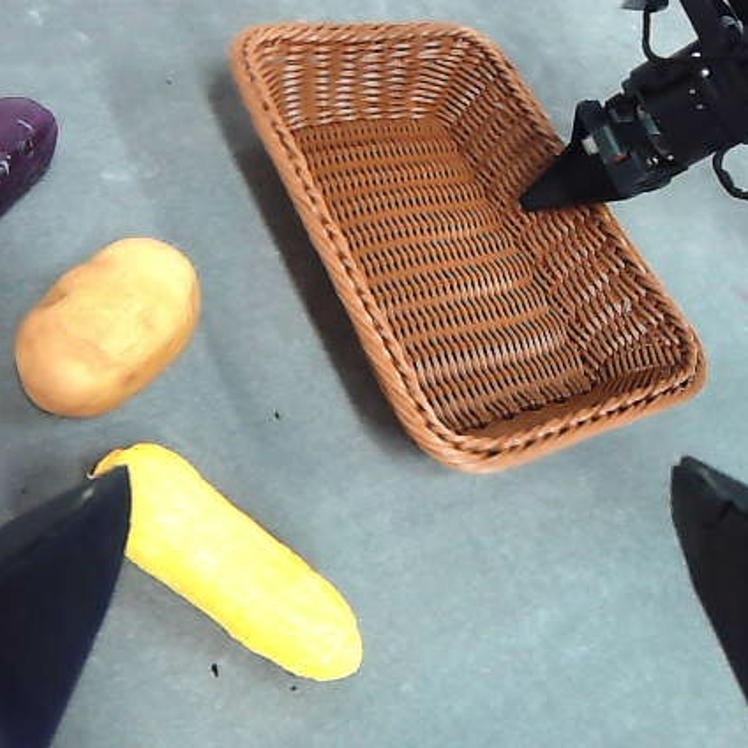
### Going by the picture from the wrist, should the gripper shift up or shift down to point at the purple eggplant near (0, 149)?
Up

### How much lateral travel brings the tool tip in line with the basket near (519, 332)? A rough figure will do.
7 centimetres right

### right shift needed to reach the potato near (119, 316)? True or false?
False

### Need the left-right offset of the purple eggplant wrt the fingertips. A rough figure will do.
20 centimetres left

### Along the approach axis only, how far from the fingertips to the purple eggplant? A rough figure will do.
Around 28 centimetres

